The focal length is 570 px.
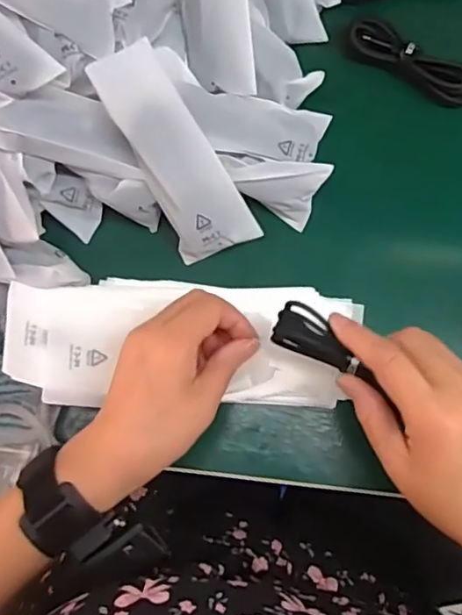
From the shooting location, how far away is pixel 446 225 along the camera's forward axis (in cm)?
50.6

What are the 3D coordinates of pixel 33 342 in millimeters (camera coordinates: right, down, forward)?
(-129, 21, 388)

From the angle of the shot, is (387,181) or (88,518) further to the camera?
(387,181)

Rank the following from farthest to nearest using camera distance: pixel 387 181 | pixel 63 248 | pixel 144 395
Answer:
pixel 387 181, pixel 63 248, pixel 144 395

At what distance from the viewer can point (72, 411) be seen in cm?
42.3

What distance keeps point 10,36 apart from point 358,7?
0.280m

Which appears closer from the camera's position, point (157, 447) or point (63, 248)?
point (157, 447)

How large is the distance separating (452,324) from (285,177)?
214 mm

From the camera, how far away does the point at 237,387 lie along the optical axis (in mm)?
384

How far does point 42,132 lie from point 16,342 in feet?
0.458

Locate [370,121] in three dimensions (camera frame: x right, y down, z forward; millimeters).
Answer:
(127, -171, 502)

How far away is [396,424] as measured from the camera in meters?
0.326

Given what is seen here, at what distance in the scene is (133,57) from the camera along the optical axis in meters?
0.375

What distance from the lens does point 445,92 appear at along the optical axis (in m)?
0.442

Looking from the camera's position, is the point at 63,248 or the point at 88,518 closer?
the point at 88,518

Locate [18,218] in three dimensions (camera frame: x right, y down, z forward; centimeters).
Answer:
(-14.0, -6.1, 38.2)

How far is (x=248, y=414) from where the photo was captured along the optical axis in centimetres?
41.1

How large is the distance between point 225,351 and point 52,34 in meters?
0.237

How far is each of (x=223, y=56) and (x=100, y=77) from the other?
94 mm

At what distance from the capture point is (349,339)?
33.3cm

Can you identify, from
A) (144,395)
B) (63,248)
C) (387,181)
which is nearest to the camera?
(144,395)

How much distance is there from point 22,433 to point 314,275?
11.24 inches

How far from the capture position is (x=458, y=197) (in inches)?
19.61
